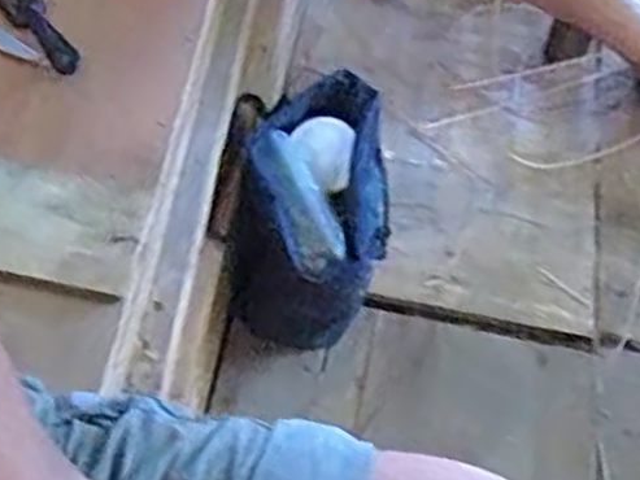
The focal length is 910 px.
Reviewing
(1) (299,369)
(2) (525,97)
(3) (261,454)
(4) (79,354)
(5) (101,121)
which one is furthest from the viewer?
(2) (525,97)

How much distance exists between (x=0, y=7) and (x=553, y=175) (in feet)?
2.17

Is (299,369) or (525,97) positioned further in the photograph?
(525,97)

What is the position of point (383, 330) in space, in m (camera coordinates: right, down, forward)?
(0.069, 0.098, 0.996)

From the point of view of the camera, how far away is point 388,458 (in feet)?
1.65

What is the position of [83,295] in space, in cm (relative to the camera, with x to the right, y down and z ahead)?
(-17.1, 4.0, 65.4)

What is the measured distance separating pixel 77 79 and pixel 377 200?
31.6 centimetres

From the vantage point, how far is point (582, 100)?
119.8 centimetres

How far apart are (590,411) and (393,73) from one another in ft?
1.61

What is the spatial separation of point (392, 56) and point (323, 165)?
0.38 metres

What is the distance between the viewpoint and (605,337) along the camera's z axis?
1019mm

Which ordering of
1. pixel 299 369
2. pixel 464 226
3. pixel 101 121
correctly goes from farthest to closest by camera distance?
pixel 464 226, pixel 299 369, pixel 101 121

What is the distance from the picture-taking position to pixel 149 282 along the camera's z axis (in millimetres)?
708

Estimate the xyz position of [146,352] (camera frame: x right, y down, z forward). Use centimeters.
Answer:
(-13.5, 8.7, 70.2)

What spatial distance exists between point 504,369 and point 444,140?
305mm

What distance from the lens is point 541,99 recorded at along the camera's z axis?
1.19m

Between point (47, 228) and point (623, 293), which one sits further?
point (623, 293)

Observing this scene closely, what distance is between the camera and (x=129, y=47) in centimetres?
77.7

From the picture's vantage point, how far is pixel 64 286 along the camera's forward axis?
655 mm

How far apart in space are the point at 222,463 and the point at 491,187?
70.3cm

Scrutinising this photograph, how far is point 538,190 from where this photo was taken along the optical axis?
43.63 inches

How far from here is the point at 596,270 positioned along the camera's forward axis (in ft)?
3.51
